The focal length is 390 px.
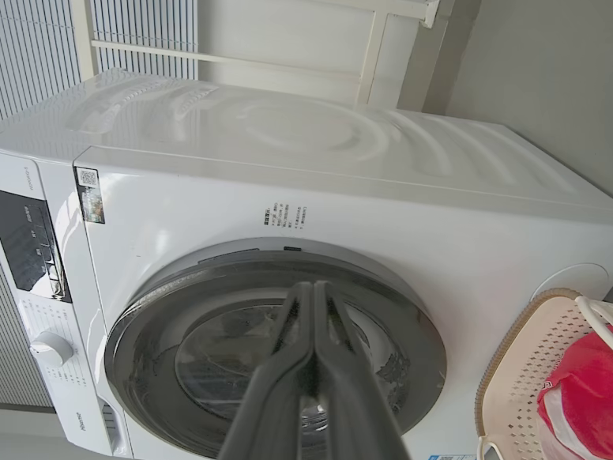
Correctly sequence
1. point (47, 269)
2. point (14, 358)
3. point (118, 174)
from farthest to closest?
point (14, 358) → point (47, 269) → point (118, 174)

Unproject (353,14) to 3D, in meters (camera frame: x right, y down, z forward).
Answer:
(0.133, -0.626, 1.125)

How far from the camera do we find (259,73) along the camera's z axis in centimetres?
119.0

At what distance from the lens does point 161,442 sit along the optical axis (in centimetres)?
66.1

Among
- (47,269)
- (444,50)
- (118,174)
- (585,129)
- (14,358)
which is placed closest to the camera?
(118,174)

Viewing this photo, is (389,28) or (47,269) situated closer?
(47,269)

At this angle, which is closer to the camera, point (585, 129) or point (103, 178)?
point (103, 178)

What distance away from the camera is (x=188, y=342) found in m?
0.531

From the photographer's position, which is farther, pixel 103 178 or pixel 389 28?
pixel 389 28

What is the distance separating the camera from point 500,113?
86.2 centimetres

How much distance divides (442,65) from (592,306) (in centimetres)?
84.9

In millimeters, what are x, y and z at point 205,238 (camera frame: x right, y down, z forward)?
(-119, 10, 451)

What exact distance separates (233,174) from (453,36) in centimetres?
92.0

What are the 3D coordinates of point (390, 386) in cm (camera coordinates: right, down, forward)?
(11.8, 22.4, 55.7)

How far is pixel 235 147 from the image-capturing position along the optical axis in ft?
1.614

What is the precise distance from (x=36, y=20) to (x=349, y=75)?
91.3cm

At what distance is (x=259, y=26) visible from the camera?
44.59 inches

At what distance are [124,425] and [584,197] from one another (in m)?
0.784

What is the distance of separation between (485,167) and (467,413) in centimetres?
40.4

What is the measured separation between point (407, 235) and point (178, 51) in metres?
0.988

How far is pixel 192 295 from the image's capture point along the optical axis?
44.6cm

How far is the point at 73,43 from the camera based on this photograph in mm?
1089

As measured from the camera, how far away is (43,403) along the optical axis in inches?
75.83
